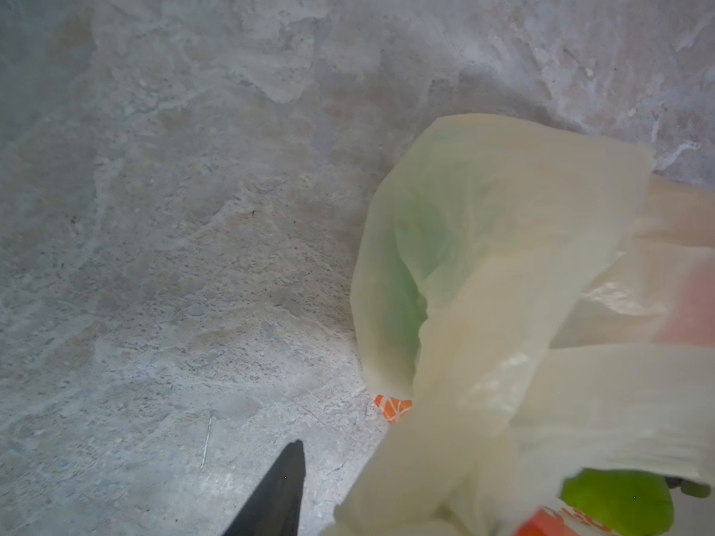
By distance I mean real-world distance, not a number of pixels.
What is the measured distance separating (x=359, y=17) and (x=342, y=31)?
0.043ft

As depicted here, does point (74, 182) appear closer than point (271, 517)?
No

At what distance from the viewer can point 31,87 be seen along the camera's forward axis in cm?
13.0

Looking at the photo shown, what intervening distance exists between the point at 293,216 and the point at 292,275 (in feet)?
0.095

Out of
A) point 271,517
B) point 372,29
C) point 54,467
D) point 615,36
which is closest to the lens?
point 271,517

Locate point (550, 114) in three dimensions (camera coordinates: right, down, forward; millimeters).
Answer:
(137, -101, 210)

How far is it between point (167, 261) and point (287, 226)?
0.056m

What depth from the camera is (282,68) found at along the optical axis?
0.159 metres

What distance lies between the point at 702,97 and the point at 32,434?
1.658ft

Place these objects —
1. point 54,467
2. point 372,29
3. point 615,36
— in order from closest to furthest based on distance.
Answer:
point 54,467
point 372,29
point 615,36

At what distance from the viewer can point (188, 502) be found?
14.2 cm

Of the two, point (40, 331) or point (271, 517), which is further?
point (40, 331)

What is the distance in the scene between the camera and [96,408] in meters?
0.133

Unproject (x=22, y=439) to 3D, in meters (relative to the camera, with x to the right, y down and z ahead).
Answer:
(-0.138, 0.066, 0.126)

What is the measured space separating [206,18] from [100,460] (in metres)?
0.196

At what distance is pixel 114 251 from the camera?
137 mm

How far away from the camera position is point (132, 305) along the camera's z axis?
13.8 centimetres

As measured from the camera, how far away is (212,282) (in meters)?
0.147

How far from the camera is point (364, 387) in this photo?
0.551 feet

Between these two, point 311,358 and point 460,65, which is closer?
point 311,358

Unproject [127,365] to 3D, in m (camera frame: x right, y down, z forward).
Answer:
(-0.103, 0.041, 0.137)

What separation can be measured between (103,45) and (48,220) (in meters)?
0.075

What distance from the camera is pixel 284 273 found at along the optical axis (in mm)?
157
